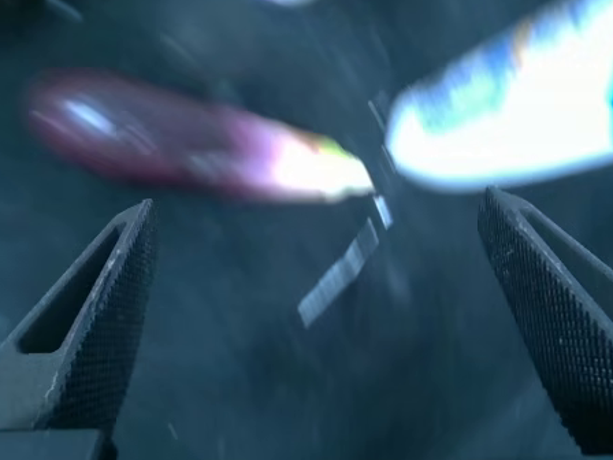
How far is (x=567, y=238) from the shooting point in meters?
0.100

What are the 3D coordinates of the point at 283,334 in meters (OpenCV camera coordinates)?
(-0.013, 0.057, 0.242)

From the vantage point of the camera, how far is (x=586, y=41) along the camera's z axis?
160 mm

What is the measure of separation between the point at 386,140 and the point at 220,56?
0.358 ft

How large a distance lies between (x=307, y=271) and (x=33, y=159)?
0.487 ft

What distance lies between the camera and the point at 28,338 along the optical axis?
0.255 ft

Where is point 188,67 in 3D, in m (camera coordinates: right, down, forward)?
(-0.063, -0.086, 0.229)

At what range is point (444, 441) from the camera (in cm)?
27.7

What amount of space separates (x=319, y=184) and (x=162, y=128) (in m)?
0.085

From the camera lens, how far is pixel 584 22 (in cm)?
16.2

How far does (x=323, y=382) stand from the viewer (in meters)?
0.249

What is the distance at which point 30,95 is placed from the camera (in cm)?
20.0

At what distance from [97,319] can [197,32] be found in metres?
0.194

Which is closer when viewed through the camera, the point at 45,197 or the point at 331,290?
the point at 45,197

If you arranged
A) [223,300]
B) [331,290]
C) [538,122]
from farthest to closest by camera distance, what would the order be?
[331,290] > [223,300] > [538,122]

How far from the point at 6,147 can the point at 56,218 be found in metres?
0.039

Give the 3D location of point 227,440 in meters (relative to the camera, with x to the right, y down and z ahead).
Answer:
(-0.041, 0.108, 0.227)

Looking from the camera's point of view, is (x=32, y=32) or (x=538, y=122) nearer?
(x=538, y=122)

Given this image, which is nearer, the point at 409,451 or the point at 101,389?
the point at 101,389

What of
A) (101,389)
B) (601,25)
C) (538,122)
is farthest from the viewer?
(538,122)

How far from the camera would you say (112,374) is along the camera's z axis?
8.9 cm

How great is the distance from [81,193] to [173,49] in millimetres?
88

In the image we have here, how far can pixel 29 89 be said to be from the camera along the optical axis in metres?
0.200
